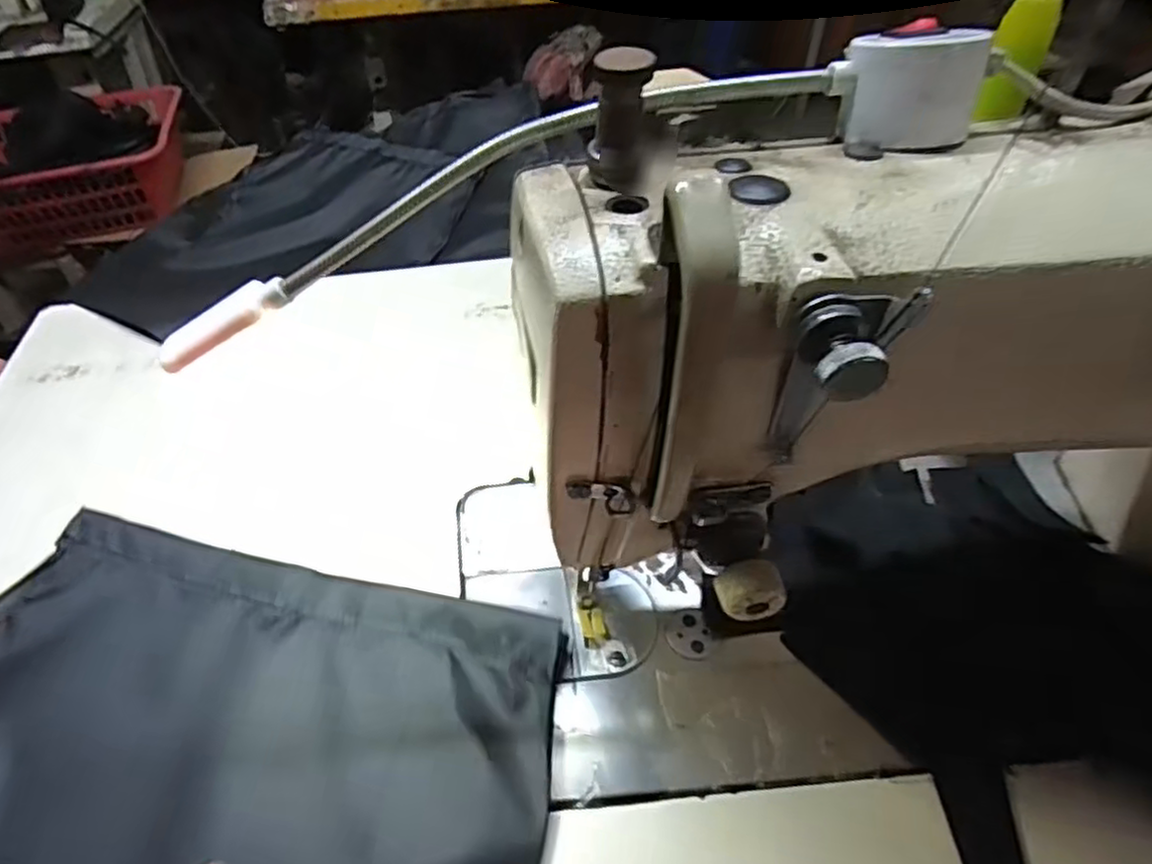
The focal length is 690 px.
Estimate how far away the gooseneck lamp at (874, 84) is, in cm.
21.8
